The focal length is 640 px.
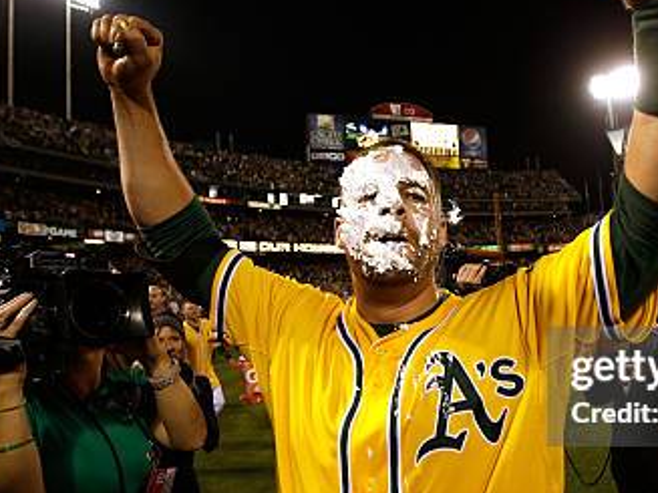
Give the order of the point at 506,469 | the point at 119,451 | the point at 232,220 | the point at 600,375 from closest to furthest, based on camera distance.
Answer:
1. the point at 506,469
2. the point at 119,451
3. the point at 600,375
4. the point at 232,220

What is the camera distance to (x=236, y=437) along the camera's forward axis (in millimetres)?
10709

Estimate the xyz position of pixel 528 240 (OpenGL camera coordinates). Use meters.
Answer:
(17.92, 0.54, -55.68)

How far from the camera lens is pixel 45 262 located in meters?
2.50

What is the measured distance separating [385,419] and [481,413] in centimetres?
24

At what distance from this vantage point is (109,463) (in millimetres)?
2644

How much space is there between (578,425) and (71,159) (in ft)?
123

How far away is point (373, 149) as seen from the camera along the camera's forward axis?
1936mm

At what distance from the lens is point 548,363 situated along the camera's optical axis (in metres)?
1.64

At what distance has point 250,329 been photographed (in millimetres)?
2052

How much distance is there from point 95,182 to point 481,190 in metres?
31.6

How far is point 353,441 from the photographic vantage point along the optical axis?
163 cm

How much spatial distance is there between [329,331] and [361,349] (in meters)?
0.17

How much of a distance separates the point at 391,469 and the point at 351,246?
0.60m

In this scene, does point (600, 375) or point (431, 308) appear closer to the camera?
point (431, 308)

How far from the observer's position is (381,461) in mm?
1585

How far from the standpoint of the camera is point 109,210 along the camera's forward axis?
1740 inches

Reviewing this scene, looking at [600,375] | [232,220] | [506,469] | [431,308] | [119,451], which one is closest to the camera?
[506,469]

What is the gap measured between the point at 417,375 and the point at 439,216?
19.2 inches

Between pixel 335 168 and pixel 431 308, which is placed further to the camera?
pixel 335 168

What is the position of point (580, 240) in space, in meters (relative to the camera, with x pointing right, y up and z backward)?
(0.61, 0.01, -1.49)

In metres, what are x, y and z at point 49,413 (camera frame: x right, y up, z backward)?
(-1.00, -0.61, -2.55)
